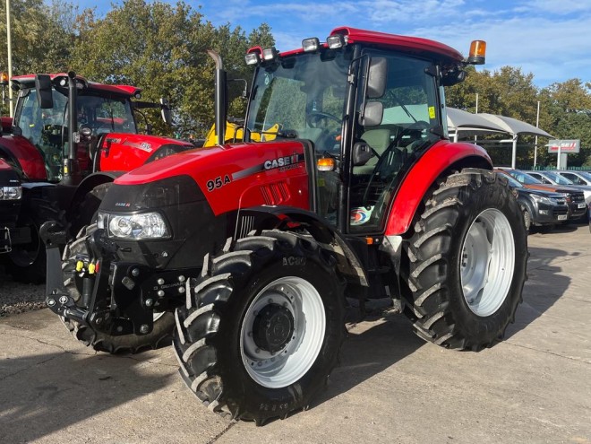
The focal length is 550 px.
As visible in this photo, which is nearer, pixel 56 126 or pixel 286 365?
pixel 286 365

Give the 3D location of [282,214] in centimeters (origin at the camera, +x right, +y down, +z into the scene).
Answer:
(-8, -4, 341)

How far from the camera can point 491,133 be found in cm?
2727

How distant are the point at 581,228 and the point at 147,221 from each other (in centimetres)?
1550

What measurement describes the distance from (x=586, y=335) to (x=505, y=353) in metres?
1.19

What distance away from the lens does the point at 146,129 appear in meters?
9.15

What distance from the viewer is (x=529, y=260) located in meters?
9.47

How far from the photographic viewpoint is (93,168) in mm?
7328

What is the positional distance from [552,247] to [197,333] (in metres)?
10.5

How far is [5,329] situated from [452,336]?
3973 mm

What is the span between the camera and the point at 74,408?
3459mm

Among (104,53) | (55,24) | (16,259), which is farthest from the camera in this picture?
(55,24)

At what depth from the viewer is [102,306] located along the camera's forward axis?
317cm

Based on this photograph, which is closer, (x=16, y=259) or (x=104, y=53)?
(x=16, y=259)

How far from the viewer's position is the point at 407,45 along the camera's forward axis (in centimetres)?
439

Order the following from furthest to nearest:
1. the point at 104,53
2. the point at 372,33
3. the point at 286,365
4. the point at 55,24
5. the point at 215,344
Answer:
the point at 55,24 > the point at 104,53 > the point at 372,33 > the point at 286,365 > the point at 215,344

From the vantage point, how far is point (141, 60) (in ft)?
60.9

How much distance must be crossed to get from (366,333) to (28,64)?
23661mm

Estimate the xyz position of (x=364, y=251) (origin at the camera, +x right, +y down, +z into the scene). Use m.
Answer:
(0.51, 0.22, 4.06)

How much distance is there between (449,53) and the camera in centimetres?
479

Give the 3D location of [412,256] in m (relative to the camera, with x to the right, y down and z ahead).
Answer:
(0.88, 0.26, 4.14)

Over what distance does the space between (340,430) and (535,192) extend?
12745 millimetres

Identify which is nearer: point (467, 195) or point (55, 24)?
point (467, 195)
